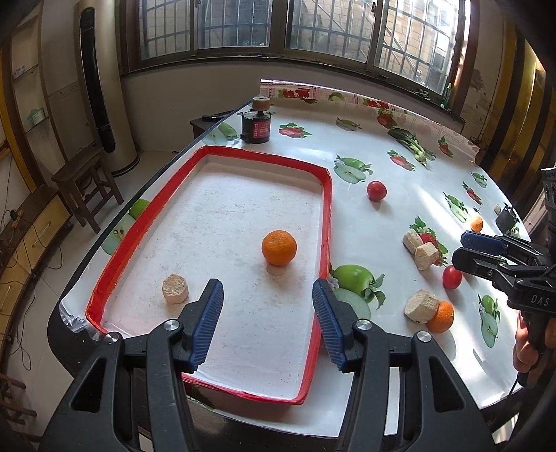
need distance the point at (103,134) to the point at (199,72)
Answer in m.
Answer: 0.94
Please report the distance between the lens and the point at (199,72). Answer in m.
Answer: 1.21
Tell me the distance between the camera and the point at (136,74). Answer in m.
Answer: 1.22
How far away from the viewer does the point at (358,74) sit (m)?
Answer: 1.00
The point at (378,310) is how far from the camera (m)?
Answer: 0.19
